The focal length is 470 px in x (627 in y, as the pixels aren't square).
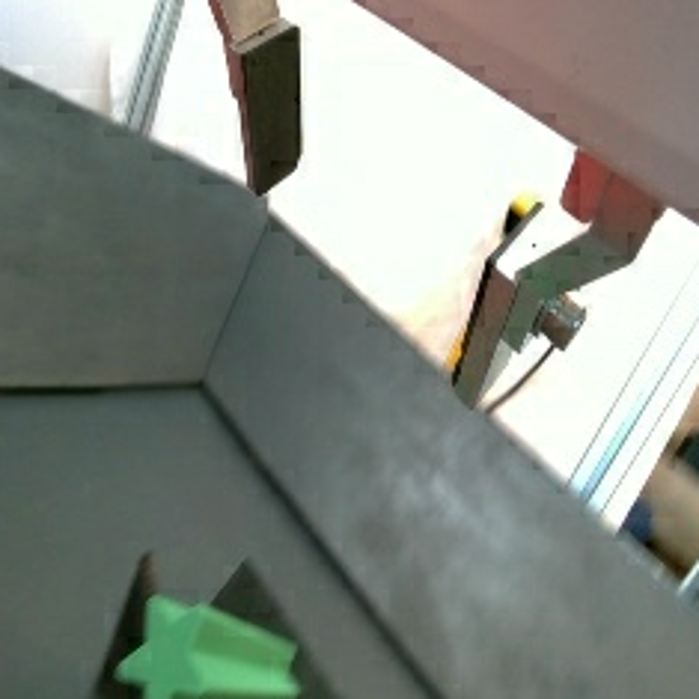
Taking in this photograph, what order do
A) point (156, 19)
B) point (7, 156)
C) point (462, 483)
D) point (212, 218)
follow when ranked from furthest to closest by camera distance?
1. point (156, 19)
2. point (212, 218)
3. point (462, 483)
4. point (7, 156)

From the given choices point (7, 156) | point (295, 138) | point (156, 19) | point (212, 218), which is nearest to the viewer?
point (295, 138)

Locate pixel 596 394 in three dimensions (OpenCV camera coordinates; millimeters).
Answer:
(285, 39, 544)

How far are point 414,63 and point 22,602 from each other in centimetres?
67.2

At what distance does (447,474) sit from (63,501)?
34.0 centimetres

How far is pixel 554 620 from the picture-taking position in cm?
41.1

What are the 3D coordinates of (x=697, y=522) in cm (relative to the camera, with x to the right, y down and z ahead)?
(163.2, 60.8, 222.0)

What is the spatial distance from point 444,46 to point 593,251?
0.041 metres

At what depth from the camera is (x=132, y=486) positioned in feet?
1.221

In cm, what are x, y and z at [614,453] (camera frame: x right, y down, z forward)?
(28.5, 8.4, 50.7)

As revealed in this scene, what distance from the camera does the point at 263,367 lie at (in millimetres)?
537

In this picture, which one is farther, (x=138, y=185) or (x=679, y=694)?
(x=138, y=185)

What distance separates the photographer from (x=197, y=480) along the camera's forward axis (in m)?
0.424

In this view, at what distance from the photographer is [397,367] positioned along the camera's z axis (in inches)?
21.07

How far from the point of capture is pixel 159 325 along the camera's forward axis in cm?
48.8

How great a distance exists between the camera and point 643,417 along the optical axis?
1.641 feet

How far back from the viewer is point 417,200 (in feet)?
2.209

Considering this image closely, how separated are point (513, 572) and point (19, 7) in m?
1.039

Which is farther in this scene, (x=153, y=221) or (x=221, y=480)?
(x=153, y=221)

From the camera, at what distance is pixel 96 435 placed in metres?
0.390

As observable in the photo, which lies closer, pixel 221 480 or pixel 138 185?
pixel 221 480

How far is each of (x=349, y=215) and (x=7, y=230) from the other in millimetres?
461

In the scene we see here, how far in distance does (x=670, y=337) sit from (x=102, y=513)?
21.80 inches
